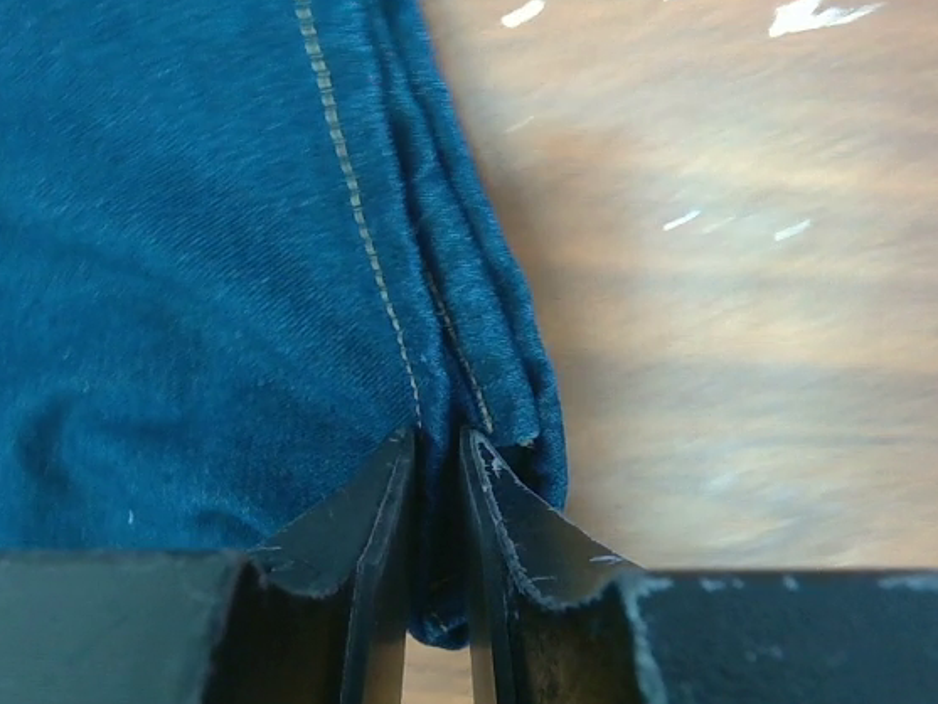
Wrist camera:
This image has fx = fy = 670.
Tallying items from right to left across the image, does the stitched hem seen at (379, 277) get tallied before the denim seen at (199, 258)?
1. no
2. yes
2
If I stand where the camera is, which way do I move my hand to go from the stitched hem seen at (379, 277) to the denim seen at (199, 258), left or right?
1. left
2. right
1
